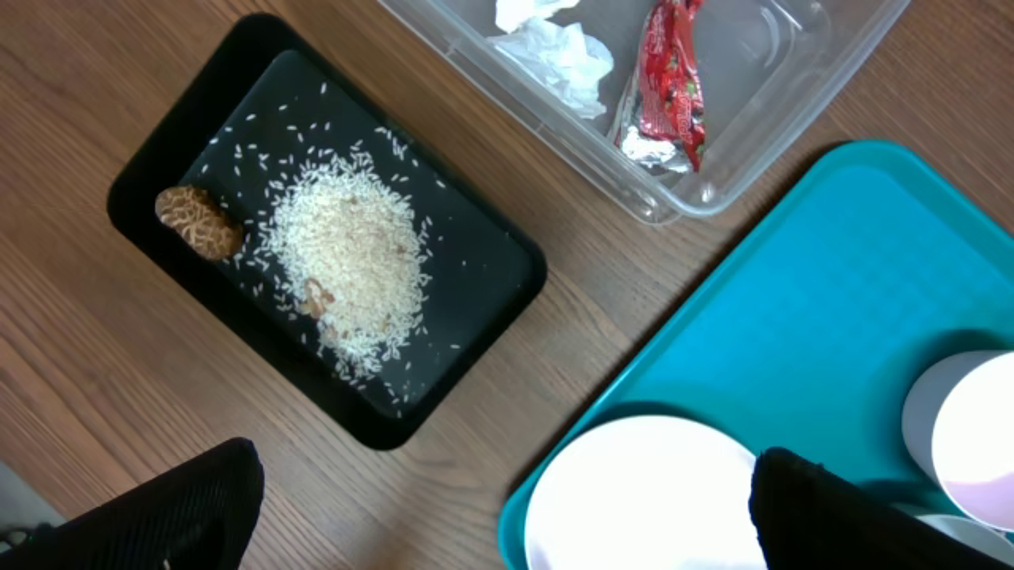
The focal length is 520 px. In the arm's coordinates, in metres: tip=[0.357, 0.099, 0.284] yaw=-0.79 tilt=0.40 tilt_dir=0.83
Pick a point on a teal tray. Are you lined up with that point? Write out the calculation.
Teal tray: pixel (861, 290)
Going straight down, the gripper lands at: (517, 309)
Error right in the image ≈ 0.248 m
Error up in the image ≈ 0.016 m
Image right, in the arm's axes = (cos(yaw), sin(yaw)) = (cos(-0.79), sin(-0.79)) = (0.704, -0.710)
Image up, in the arm's axes = (-sin(yaw), cos(yaw)) = (0.710, 0.704)
Move = error right × image right + error up × image up = 0.248 × (0.704, -0.710) + 0.016 × (0.710, 0.704) = (0.186, -0.165) m
Target = tip + move = (0.357, 0.099) + (0.186, -0.165) = (0.543, -0.066) m
Length of the move = √(0.186² + (-0.165)²) = 0.249 m
Lined up (within 0.02 m)? 0.249 ≥ 0.02, so no
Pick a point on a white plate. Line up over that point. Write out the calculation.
White plate: pixel (639, 505)
Going straight down, the gripper lands at: (517, 309)
Error right in the image ≈ 0.093 m
Error up in the image ≈ -0.149 m
Image right, in the arm's axes = (cos(yaw), sin(yaw)) = (cos(-0.79), sin(-0.79)) = (0.704, -0.710)
Image up, in the arm's axes = (-sin(yaw), cos(yaw)) = (0.710, 0.704)
Move = error right × image right + error up × image up = 0.093 × (0.704, -0.710) + (-0.149) × (0.710, 0.704) = (-0.040, -0.171) m
Target = tip + move = (0.357, 0.099) + (-0.040, -0.171) = (0.317, -0.072) m
Length of the move = √((-0.040)² + (-0.171)²) = 0.176 m
Lined up before moving (within 0.02 m)? 0.176 ≥ 0.02, so no
